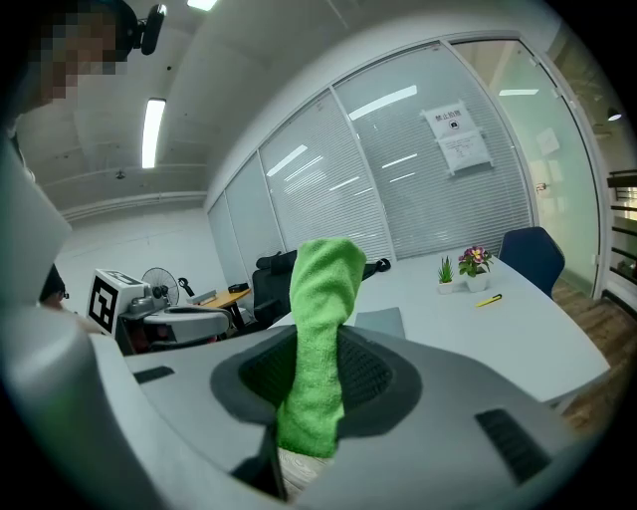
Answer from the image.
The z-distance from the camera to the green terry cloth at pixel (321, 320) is 0.10 meters.
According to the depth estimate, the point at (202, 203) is 2.82 meters from the camera.
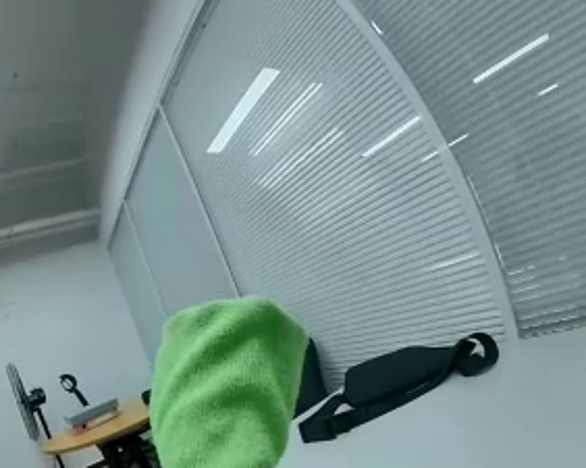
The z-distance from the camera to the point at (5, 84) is 1.96 meters.
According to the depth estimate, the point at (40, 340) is 2.42 meters from the camera.
